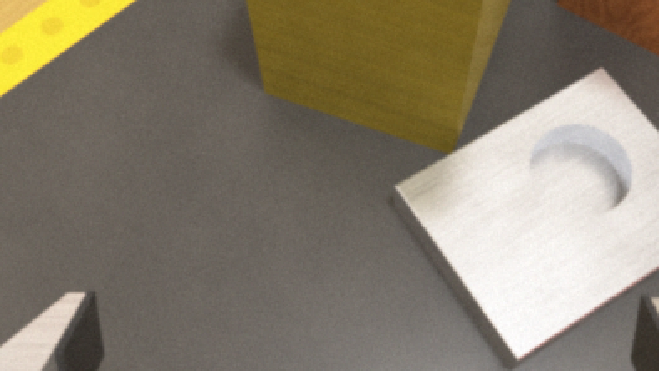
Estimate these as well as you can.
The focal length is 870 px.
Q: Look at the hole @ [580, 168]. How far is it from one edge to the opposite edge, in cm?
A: 3 cm
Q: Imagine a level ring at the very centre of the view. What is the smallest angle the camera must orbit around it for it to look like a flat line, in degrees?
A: 65°
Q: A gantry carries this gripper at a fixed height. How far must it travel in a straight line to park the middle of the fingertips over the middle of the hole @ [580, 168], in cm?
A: 9 cm
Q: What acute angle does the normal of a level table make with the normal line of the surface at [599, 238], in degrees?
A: 0°
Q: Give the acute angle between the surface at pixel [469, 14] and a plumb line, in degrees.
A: 0°
